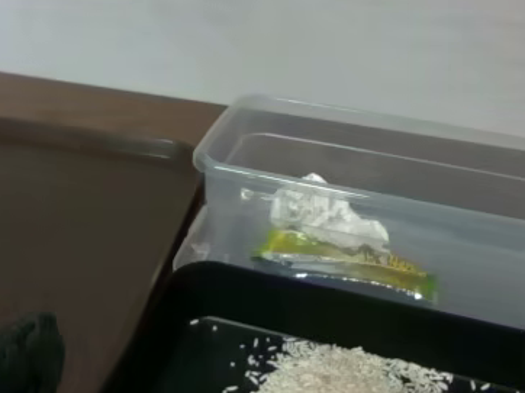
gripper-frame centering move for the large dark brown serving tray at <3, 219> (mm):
left 229 / down 118
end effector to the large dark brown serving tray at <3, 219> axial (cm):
26
